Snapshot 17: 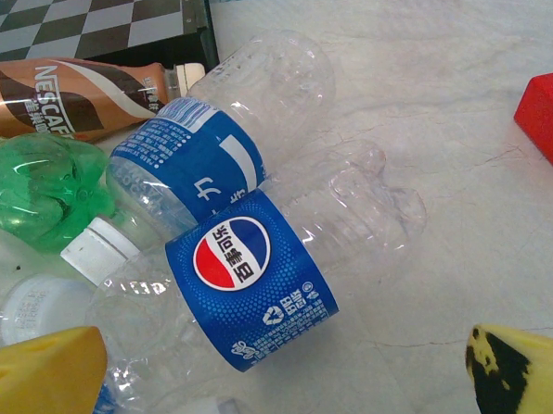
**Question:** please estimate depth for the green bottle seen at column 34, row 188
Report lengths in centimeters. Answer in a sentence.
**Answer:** The camera is separated from the green bottle seen at column 34, row 188 by 16.9 centimeters.

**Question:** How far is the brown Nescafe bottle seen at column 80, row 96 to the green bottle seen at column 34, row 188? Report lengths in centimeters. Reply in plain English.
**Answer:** Straight-line distance, the brown Nescafe bottle seen at column 80, row 96 to the green bottle seen at column 34, row 188: 7.8 centimeters.

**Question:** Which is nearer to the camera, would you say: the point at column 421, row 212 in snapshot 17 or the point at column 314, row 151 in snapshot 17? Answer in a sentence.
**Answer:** Of the point at column 421, row 212 in snapshot 17 and the point at column 314, row 151 in snapshot 17, the one in front from the camera's view is the point at column 421, row 212 in snapshot 17.

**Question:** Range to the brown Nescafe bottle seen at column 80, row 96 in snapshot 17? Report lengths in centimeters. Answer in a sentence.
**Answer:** The depth at the brown Nescafe bottle seen at column 80, row 96 in snapshot 17 is 22.0 centimeters.

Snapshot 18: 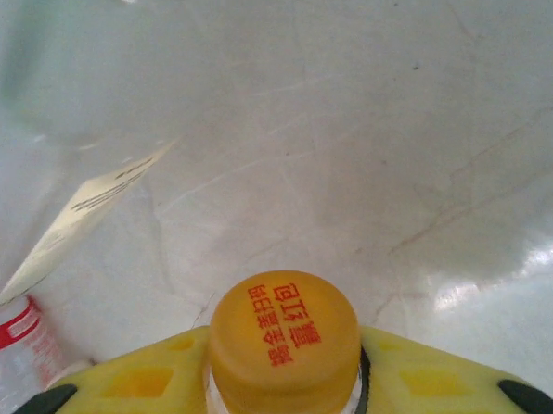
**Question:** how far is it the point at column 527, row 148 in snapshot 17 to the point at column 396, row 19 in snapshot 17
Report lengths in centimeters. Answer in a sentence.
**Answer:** The distance separating the point at column 527, row 148 in snapshot 17 and the point at column 396, row 19 in snapshot 17 is roughly 17.1 centimeters.

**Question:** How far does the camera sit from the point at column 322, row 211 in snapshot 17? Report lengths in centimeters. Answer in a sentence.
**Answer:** Looking through the camera, the point at column 322, row 211 in snapshot 17 is about 12.8 centimeters away.

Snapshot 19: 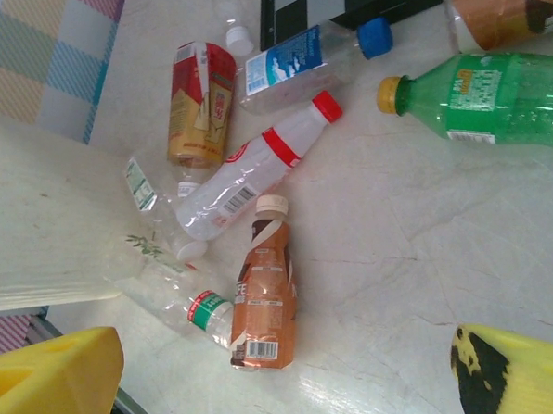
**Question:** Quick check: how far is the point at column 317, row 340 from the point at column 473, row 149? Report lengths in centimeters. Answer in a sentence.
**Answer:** The segment joining the point at column 317, row 340 and the point at column 473, row 149 has a length of 21.6 centimeters.

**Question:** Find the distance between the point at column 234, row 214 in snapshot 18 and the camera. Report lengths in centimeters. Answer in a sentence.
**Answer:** Seen from the camera, the point at column 234, row 214 in snapshot 18 lies at a depth of 12.1 centimeters.

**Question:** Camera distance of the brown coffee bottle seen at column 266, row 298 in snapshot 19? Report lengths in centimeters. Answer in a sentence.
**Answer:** The camera's distance to the brown coffee bottle seen at column 266, row 298 in snapshot 19 comes out to 32.4 centimeters.

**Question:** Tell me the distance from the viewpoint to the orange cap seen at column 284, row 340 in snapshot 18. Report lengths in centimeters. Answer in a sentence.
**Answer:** From the lens, the orange cap seen at column 284, row 340 in snapshot 18 is about 7.5 centimeters away.

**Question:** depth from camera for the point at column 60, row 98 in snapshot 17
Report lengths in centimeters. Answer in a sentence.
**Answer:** Looking through the camera, the point at column 60, row 98 in snapshot 17 is about 21.9 centimeters away.

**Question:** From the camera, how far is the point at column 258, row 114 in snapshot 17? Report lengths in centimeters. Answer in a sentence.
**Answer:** The distance from the camera to the point at column 258, row 114 in snapshot 17 is 18.1 centimeters.

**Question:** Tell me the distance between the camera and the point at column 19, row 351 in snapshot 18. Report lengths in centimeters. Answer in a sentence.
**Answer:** The point at column 19, row 351 in snapshot 18 has a depth from the camera of 22.3 centimeters.

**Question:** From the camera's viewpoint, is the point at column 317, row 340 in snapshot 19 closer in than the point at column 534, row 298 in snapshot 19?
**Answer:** No

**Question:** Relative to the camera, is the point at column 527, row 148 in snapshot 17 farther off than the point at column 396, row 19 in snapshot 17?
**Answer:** No

